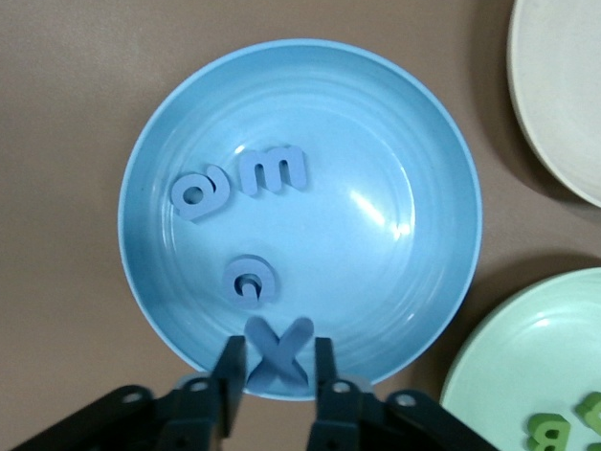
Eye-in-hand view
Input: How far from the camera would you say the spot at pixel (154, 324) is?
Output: Approximately 19.9 cm
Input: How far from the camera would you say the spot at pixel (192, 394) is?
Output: Approximately 11.3 cm
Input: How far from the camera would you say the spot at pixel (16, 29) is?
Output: Approximately 20.0 cm
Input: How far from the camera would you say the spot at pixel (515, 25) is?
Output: Approximately 19.3 cm
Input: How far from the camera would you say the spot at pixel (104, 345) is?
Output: Approximately 22.8 cm
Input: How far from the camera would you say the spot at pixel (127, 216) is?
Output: Approximately 19.3 cm
